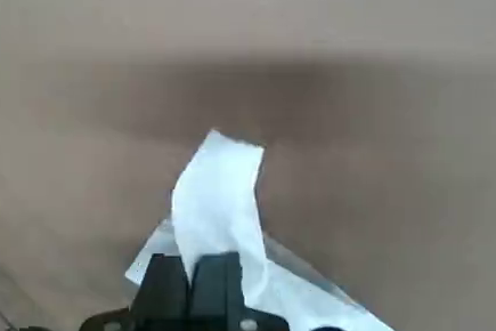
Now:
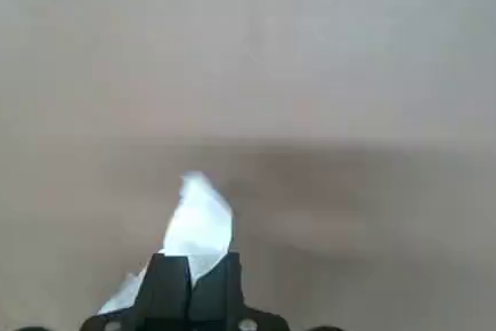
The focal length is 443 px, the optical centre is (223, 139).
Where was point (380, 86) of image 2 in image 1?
out of view
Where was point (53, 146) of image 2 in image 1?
[70, 2]
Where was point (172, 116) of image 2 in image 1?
out of view
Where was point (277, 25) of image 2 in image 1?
out of view
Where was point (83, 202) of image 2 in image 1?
[120, 86]
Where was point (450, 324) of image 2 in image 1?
out of view
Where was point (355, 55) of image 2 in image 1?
out of view
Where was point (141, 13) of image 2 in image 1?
out of view
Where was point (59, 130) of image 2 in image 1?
out of view
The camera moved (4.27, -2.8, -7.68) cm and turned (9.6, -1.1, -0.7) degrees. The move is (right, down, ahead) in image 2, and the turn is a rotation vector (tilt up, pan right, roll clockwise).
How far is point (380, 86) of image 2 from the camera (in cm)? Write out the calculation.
Same point in image 1: out of view, so can't triangulate
Depth: about 21.4 cm
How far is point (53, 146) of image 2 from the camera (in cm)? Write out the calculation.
Same point in image 1: (70, 2)
Lens distortion: small
Without the rotation = (70, 2) rotated by (-9.6, 1.1, 0.7) degrees = (86, 79)
Shift in y = 79 - 146 = -67 px
Pixels from centre = 79 - 139 = -60 px
Depth = (focal length * move down - pixels from centre * move ahead) / shift = (443 * (-2.8) - (-60) * (-7.68)) / (-67) = (-1240.4 - 460.8) / (-67) = -1701.2 / (-67) = 25.4 cm
